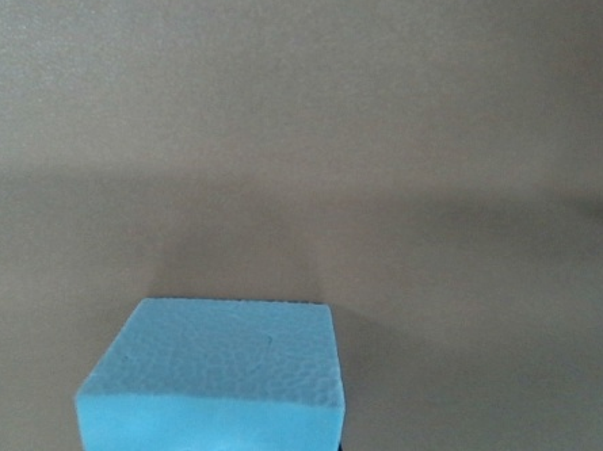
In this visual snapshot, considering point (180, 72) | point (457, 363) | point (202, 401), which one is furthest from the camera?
point (457, 363)

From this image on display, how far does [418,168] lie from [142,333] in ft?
0.30

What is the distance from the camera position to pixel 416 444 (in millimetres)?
177

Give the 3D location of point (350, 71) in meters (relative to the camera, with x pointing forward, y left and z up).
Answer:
(0.154, -0.013, 0.044)

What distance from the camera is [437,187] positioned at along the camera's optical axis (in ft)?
0.53

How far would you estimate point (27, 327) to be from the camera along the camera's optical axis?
6.47 inches

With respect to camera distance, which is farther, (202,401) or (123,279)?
(123,279)

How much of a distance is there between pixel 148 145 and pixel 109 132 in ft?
0.04

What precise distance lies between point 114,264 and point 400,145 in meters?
0.10

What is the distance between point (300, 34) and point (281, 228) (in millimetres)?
56

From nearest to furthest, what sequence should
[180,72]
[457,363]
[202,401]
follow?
1. [202,401]
2. [180,72]
3. [457,363]

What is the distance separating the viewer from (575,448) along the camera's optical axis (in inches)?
7.08

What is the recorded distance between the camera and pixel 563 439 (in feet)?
0.59

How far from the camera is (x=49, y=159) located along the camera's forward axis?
0.507 feet

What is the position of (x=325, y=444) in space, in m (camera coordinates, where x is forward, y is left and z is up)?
(0.115, -0.005, -0.049)

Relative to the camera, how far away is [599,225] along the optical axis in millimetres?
165

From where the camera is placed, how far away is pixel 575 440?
0.18 m

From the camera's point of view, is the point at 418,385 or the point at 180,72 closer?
the point at 180,72

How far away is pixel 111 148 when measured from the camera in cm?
15.5

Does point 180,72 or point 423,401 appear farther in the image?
point 423,401

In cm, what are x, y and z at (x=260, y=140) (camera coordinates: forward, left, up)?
(15.6, 1.2, 2.5)

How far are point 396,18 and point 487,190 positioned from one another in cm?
5.6

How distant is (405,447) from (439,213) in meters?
0.08
